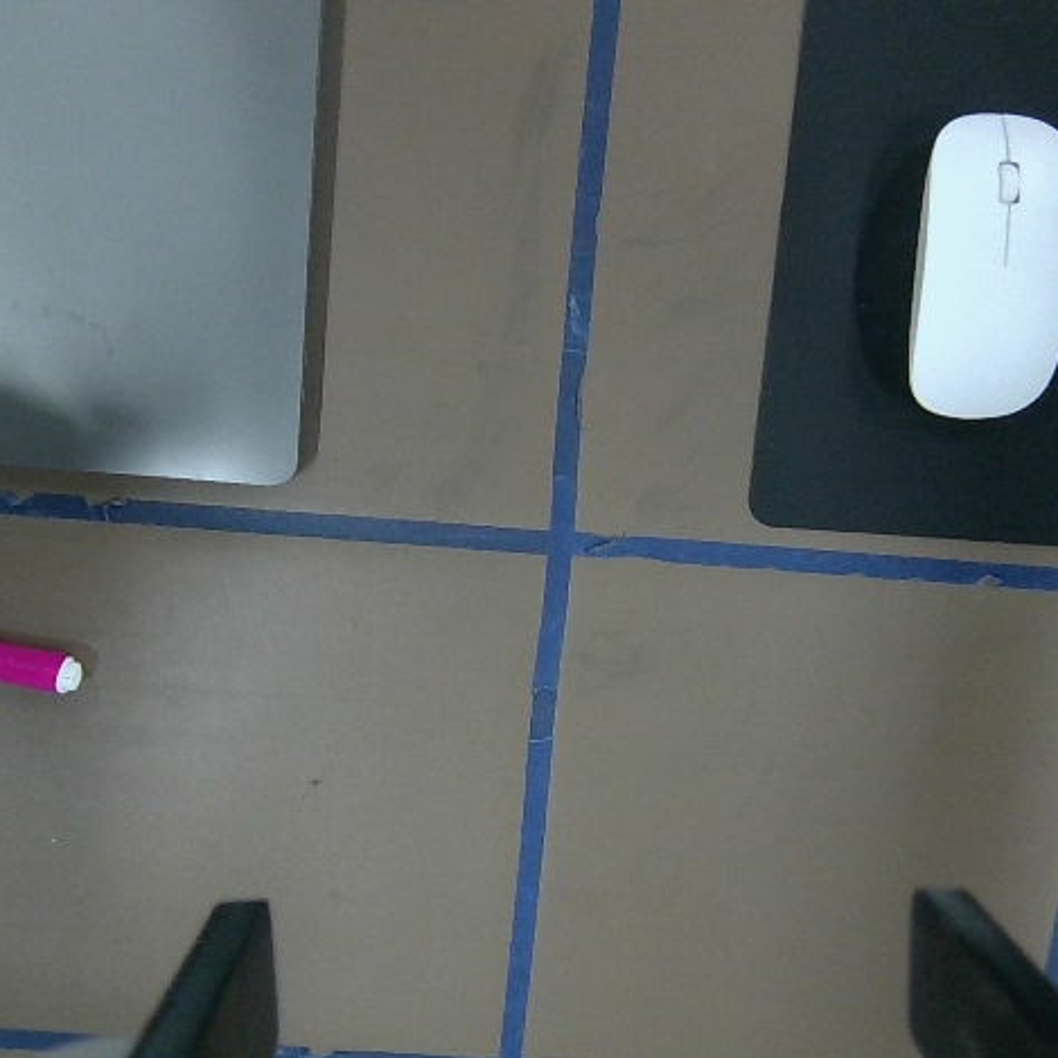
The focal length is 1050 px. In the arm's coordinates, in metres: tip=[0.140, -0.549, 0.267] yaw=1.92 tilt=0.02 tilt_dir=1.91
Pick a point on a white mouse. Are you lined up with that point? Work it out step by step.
White mouse: pixel (1002, 190)
Where the gripper would land: (525, 609)
Gap right in the picture ~ 0.177 m
Gap up in the picture ~ 0.156 m
Picture right, in the arm's axes = (cos(yaw), sin(yaw)) = (cos(1.92), sin(1.92)) = (-0.342, 0.940)
Picture up, in the arm's axes = (-sin(yaw), cos(yaw)) = (-0.940, -0.342)
Move = gap right * picture right + gap up * picture up = 0.177 * (-0.342, 0.940) + 0.156 * (-0.940, -0.342) = (-0.207, 0.113) m
New position = tip + move = (0.140, -0.549) + (-0.207, 0.113) = (-0.067, -0.436) m
Length of the move = sqrt((-0.207)**2 + 0.113**2) = 0.236 m
Lined up (within 0.02 m)? 0.236 >= 0.02, so no
